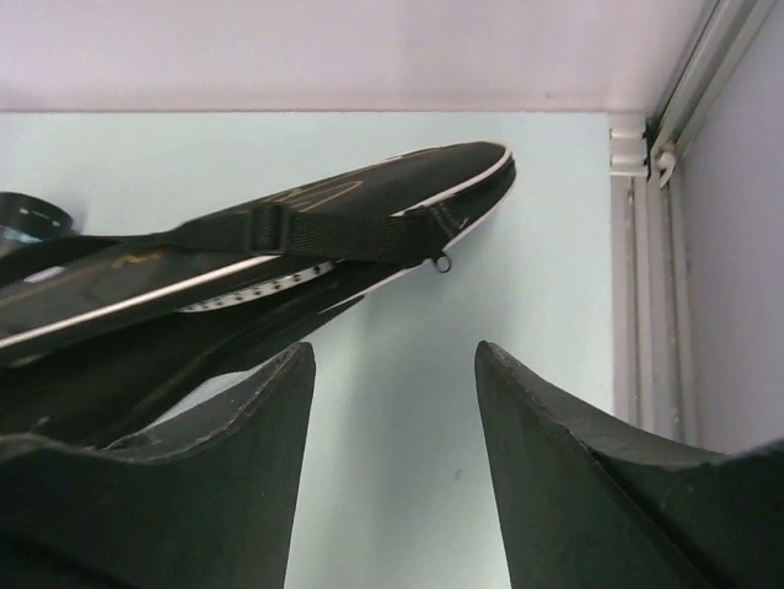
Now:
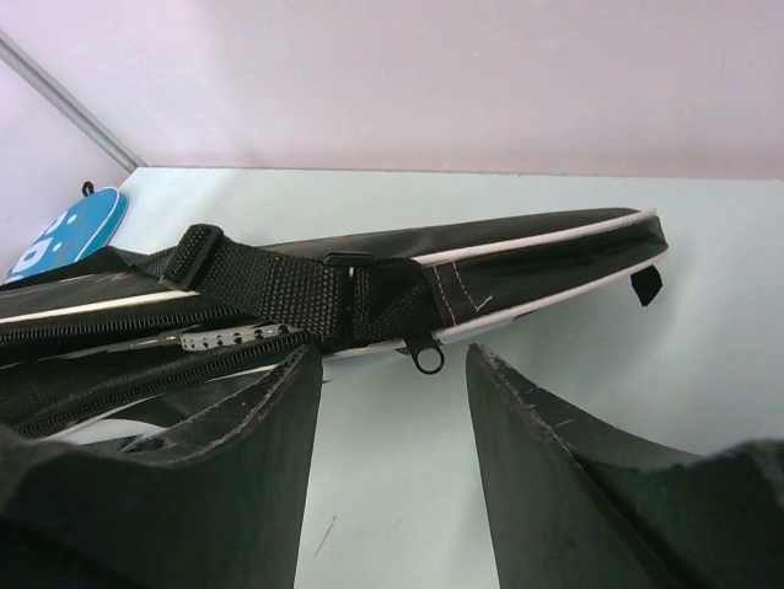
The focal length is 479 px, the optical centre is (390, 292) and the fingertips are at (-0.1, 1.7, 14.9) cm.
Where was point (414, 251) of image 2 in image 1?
[414, 199]
